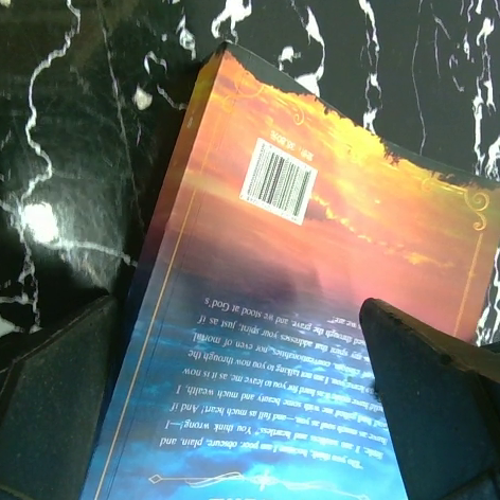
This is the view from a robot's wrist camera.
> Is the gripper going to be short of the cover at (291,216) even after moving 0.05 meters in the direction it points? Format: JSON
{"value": false}
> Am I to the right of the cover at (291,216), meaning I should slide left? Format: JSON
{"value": false}
